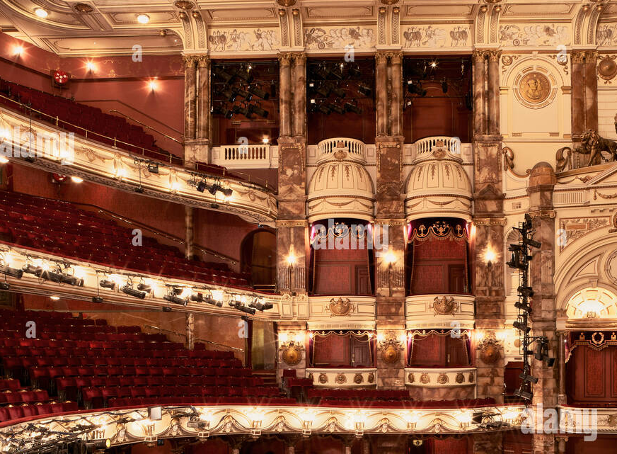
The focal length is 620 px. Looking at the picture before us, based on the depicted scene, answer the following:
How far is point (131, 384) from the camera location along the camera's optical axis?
460 inches

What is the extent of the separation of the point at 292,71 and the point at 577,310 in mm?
9250

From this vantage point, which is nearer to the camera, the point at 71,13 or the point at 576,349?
the point at 576,349

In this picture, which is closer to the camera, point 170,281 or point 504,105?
point 170,281

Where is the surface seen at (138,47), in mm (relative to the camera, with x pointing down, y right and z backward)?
(-4898, -4657, -17817)

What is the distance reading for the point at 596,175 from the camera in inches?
521

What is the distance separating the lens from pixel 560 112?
15455 mm

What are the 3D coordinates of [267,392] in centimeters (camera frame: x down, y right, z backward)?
(370, -91, -1374)

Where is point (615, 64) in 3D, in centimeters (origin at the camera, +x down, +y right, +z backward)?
(-409, 772, -1542)

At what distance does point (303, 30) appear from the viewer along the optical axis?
54.4 ft

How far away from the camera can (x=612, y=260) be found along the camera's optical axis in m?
13.1

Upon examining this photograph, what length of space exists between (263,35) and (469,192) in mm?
6797

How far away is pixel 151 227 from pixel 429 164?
24.4ft

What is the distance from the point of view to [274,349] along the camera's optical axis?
1608 cm

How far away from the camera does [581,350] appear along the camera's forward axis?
44.2ft

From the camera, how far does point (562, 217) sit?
44.3ft

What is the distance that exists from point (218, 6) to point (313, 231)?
20.0ft

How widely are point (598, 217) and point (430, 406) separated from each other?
18.1 ft

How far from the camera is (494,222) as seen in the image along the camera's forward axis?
49.1 feet

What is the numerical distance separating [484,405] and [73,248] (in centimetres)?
918

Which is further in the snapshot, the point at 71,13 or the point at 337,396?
the point at 71,13
